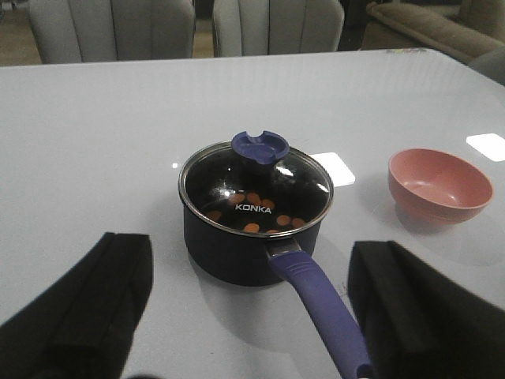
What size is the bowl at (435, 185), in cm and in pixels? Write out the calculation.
True size ≈ 12.6 cm
Edges: (388, 173), (488, 202)
Apparent size = √((488 − 388)² + (202 − 173)²) = 104 px
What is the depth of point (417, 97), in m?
0.847
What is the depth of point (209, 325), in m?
0.378
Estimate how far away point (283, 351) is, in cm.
36.3
